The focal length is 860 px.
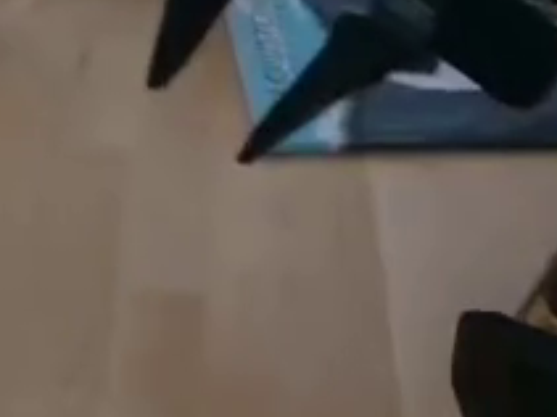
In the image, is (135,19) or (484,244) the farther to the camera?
(135,19)

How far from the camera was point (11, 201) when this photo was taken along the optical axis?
0.43 metres

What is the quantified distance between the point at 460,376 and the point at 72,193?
0.35 m

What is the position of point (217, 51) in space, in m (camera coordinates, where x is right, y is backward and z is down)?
(-0.040, -0.550, -0.100)

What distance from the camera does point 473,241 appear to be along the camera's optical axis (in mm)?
466

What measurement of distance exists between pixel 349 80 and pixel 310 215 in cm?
15.6

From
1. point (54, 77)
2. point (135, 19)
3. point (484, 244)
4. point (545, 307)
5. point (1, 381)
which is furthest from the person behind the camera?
point (135, 19)

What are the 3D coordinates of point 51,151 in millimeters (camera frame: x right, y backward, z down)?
(-126, -462, -32)

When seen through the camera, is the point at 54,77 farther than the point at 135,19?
No

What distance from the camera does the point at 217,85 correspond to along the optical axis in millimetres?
526

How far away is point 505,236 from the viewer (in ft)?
1.55

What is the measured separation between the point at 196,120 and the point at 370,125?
0.10 metres

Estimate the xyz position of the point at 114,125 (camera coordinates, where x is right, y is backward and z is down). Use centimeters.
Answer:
(-9.4, -48.5, -4.8)

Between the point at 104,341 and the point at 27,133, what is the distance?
0.495 ft

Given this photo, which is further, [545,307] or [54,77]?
[54,77]

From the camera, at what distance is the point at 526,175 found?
509mm

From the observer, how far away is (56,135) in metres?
0.47

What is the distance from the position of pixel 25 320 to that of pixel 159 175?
0.392ft

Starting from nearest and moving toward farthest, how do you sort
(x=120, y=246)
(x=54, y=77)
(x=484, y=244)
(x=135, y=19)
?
(x=120, y=246), (x=484, y=244), (x=54, y=77), (x=135, y=19)

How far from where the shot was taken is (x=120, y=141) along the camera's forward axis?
0.48 meters

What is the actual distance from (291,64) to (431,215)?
13.0 cm

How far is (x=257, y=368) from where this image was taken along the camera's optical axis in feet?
1.26

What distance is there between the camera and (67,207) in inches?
17.10
